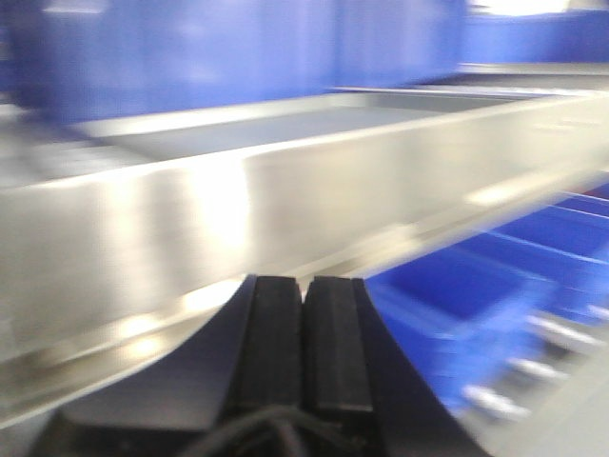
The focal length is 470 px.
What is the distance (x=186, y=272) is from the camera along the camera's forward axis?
22.1 cm

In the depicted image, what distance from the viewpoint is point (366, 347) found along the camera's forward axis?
0.089 meters

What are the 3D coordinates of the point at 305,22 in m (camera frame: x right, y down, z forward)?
(0.016, -0.226, 0.579)

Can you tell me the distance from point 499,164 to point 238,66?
293 millimetres

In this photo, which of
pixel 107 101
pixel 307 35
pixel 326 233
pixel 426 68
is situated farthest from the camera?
pixel 426 68

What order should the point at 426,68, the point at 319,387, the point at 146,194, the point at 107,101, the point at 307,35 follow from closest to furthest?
the point at 319,387
the point at 146,194
the point at 107,101
the point at 307,35
the point at 426,68

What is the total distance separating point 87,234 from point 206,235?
2.13 inches

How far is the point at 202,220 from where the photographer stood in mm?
221

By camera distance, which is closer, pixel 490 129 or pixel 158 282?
pixel 158 282

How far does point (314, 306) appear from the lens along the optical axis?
10.2cm

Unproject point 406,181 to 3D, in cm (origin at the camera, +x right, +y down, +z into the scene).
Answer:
(7.6, -1.7, 31.5)

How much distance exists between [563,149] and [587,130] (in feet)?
0.187

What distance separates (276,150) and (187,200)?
0.054 m

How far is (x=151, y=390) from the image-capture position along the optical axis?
0.223 feet

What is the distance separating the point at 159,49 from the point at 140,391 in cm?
44.1

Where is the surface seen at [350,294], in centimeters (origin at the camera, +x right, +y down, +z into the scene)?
(1.3, 2.0, 10.8)

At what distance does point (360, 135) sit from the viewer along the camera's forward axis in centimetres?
27.4

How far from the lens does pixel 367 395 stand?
75 mm

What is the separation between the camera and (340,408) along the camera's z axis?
73mm

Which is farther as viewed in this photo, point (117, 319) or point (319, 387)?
point (117, 319)

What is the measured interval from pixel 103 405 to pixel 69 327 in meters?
0.153

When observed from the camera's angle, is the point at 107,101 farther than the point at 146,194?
Yes

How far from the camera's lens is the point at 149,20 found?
17.29 inches
